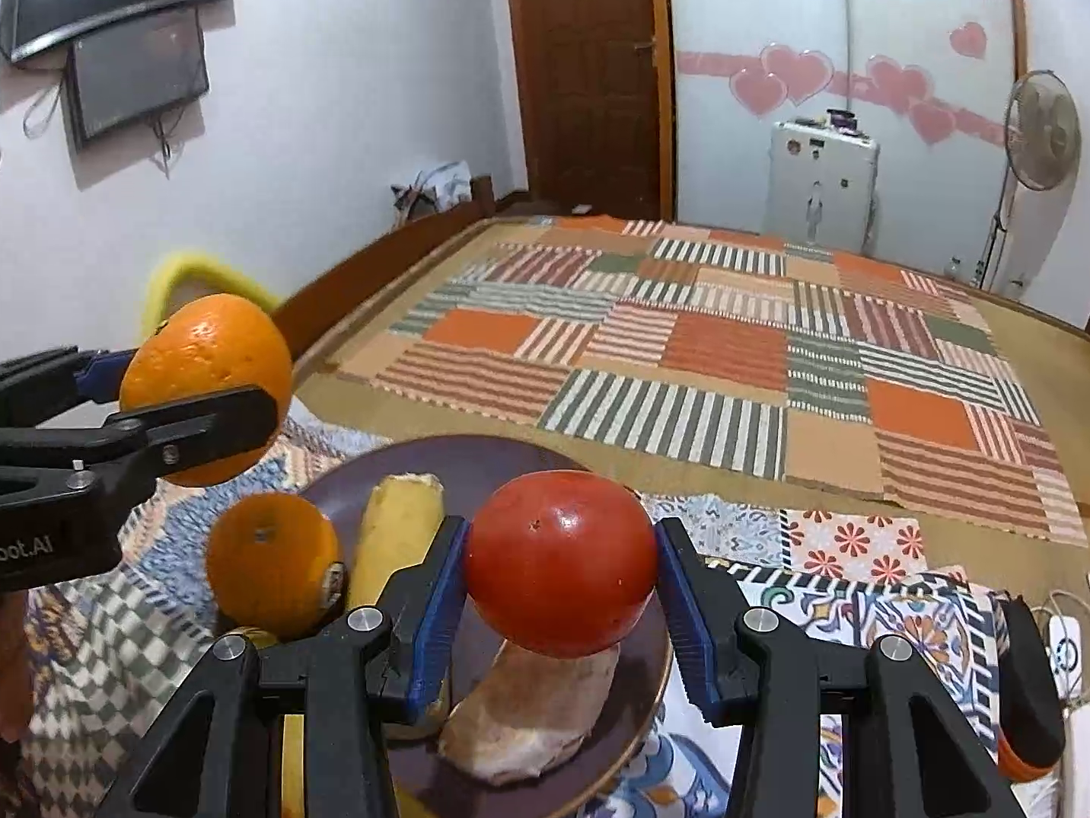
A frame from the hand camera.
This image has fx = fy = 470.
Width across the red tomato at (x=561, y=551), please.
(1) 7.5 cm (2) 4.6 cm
2
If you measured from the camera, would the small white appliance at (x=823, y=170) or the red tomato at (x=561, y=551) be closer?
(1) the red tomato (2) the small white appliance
1
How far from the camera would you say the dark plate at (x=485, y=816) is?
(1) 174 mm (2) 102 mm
2
